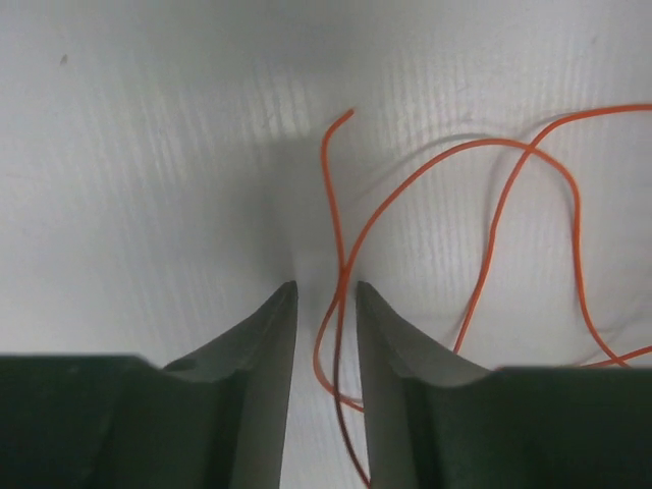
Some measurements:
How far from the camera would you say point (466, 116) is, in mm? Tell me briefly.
About 133 mm from the camera.
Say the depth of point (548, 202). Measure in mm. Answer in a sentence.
I'd estimate 141 mm.
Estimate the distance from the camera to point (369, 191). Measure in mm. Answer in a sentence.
Its depth is about 141 mm.
